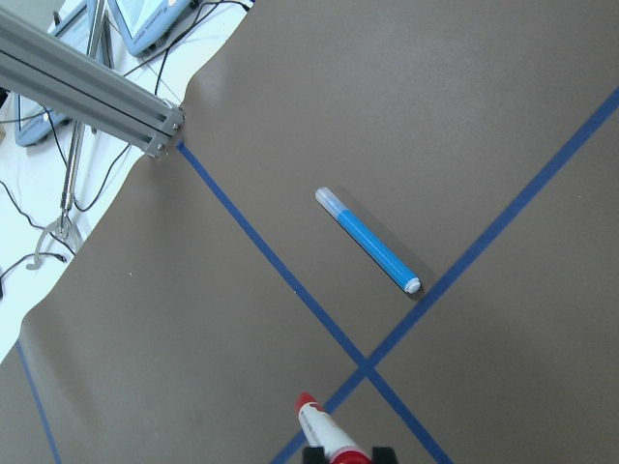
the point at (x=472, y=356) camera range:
14 inches.
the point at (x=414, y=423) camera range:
14 inches.
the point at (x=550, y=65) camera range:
14 inches.
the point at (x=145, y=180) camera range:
23 inches.
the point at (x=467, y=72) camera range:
15 inches.
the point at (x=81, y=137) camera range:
32 inches.
